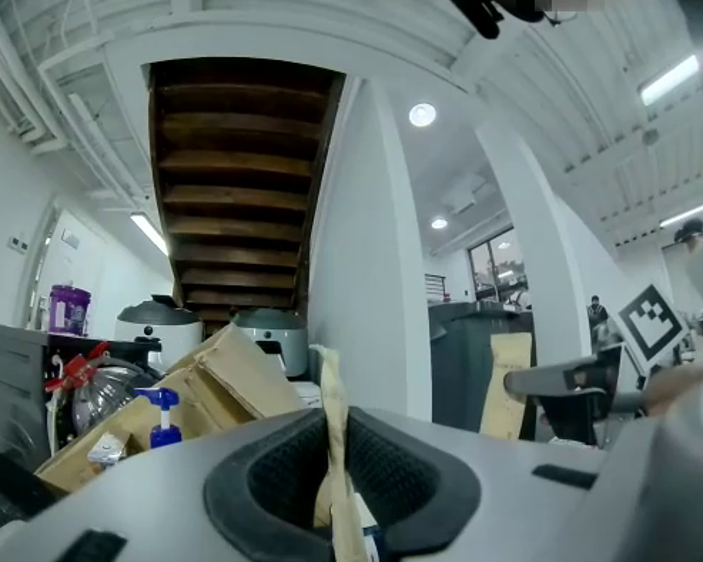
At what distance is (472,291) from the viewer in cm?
664.8

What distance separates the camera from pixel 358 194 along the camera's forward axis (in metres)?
1.121

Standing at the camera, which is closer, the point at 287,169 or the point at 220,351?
the point at 220,351

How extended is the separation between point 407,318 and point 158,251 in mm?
3902

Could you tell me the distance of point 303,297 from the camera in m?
2.360

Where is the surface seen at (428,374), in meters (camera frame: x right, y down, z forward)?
(0.242, 0.283, 0.607)

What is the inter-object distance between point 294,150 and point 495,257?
6.545 m

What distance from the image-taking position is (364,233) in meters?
1.013

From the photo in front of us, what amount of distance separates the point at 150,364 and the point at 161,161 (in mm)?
1395

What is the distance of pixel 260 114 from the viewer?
4.098 ft

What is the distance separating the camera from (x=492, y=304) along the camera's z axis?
0.779m

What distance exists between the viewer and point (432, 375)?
0.791 metres

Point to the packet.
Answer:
[335,469]

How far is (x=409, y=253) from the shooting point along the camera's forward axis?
0.719m

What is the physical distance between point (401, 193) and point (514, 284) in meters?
6.130

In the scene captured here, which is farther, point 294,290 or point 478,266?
point 478,266

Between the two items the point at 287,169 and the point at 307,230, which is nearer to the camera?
the point at 287,169

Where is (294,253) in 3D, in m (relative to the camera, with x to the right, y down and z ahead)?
(-0.537, -0.270, 1.996)
